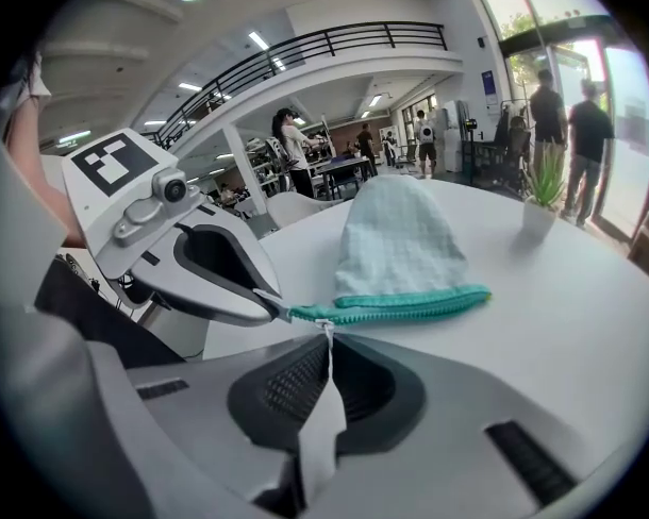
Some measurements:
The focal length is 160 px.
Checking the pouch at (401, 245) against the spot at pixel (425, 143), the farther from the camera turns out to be the spot at pixel (425, 143).
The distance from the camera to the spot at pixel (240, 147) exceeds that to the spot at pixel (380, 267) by 8.9 ft.
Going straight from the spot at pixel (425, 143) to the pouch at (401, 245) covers 14.5 ft.
